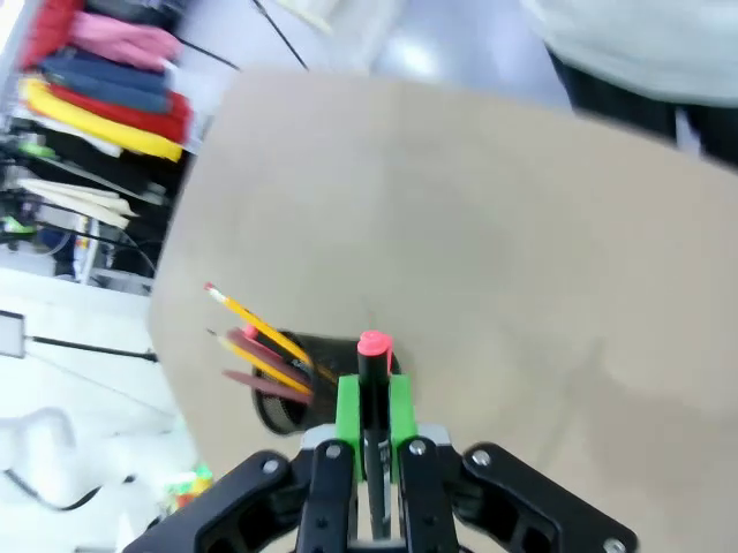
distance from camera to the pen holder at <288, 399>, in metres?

0.349 metres.

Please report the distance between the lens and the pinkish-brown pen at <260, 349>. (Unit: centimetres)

33.4 centimetres.

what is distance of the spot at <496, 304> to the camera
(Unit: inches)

12.1 inches.

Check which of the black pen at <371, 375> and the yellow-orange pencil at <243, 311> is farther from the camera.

The yellow-orange pencil.

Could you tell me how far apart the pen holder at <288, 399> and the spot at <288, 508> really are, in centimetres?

25.8 centimetres.

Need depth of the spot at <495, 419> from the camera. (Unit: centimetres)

29.2 centimetres.

